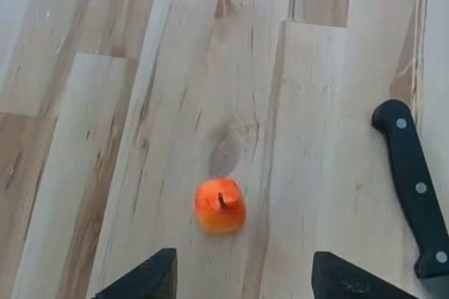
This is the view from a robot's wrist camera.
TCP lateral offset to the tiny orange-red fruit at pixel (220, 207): 0.4 cm to the left
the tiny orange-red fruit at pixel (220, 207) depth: 20.2 cm
